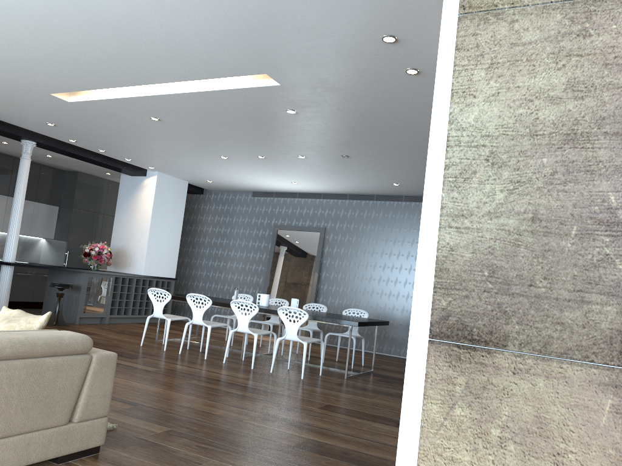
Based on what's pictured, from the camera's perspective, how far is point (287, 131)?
6793 millimetres

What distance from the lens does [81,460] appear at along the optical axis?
3.02m

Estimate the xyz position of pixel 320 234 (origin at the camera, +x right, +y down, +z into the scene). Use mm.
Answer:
(189, 30, 10810)

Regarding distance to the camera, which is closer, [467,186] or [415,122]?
[467,186]

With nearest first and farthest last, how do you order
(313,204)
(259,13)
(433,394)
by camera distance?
(433,394) < (259,13) < (313,204)

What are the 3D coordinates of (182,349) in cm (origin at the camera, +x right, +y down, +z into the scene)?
(-184, 167, 772)

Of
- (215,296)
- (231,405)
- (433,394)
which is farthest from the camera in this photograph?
(215,296)

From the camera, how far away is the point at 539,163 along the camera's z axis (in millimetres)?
1508

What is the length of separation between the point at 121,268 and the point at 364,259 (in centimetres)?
483

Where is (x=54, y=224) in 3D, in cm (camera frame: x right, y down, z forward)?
(-556, -19, 1168)

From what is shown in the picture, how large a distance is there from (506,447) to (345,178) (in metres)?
7.96

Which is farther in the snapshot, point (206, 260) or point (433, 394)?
point (206, 260)

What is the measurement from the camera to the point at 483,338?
1.51 metres

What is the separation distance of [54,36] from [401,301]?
7.19 m

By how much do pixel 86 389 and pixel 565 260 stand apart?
2643 millimetres

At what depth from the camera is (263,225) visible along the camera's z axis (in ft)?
37.7

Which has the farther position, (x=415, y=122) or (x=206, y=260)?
(x=206, y=260)

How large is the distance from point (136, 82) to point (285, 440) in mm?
3870

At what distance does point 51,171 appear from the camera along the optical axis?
1156 cm

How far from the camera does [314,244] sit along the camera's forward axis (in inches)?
427

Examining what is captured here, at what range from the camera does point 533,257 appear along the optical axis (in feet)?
4.86

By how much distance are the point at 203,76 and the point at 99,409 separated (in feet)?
10.8

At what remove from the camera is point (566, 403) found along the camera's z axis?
140 cm
